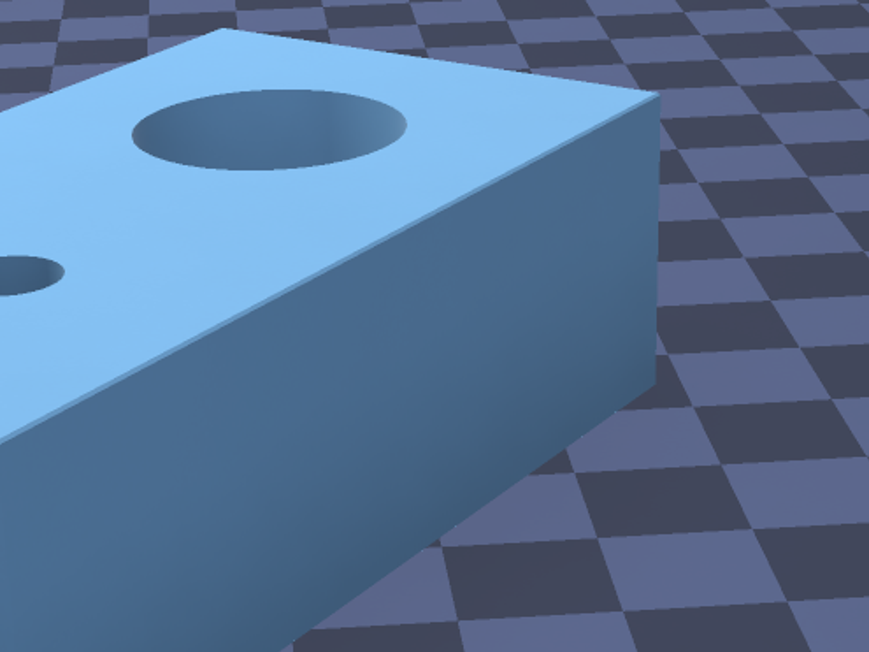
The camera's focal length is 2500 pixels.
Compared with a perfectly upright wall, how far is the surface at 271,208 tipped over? 90 degrees
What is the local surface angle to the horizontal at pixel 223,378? 90 degrees
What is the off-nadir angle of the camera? 69 degrees
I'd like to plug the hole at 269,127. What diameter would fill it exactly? 0.050 meters
